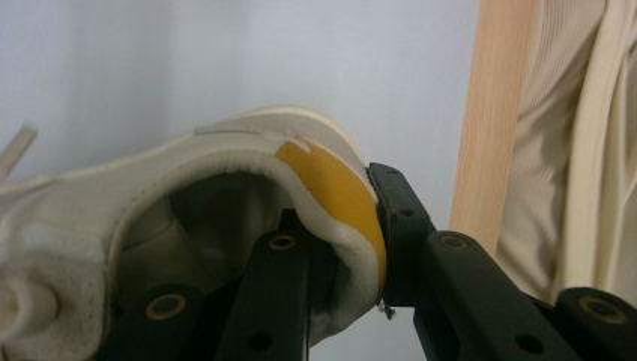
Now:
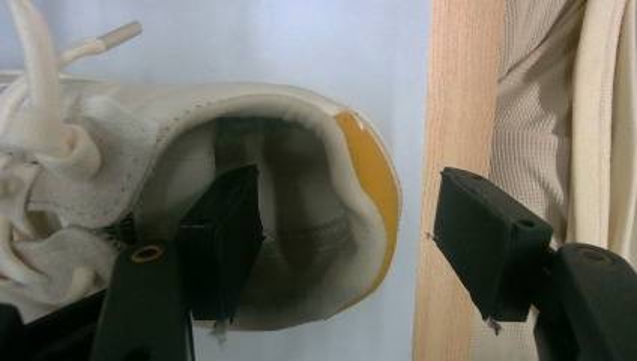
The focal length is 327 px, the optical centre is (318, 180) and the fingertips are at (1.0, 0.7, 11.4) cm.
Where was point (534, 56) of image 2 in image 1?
[542, 107]
